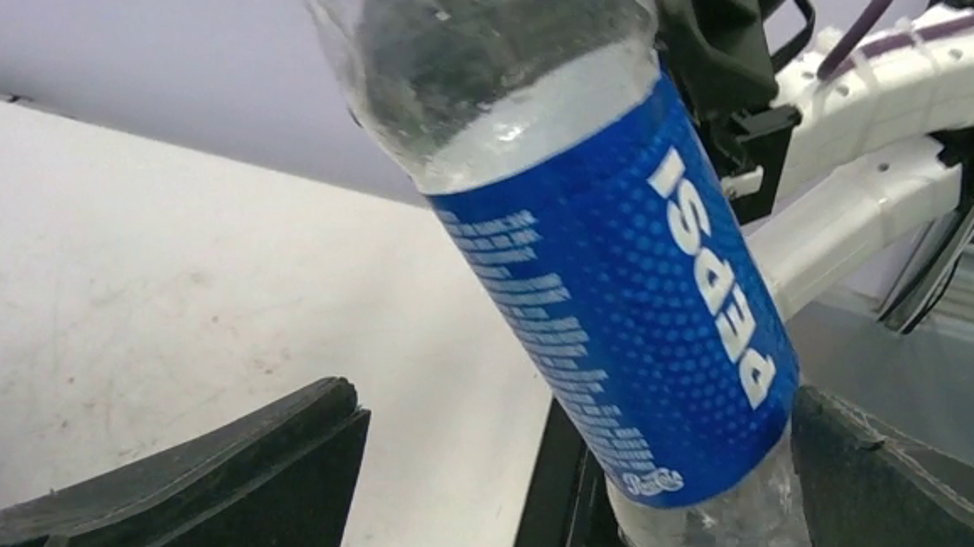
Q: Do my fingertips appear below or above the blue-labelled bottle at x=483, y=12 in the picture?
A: below
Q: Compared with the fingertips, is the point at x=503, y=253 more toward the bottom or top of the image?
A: top
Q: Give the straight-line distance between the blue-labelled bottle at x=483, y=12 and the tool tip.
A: 0.076 meters
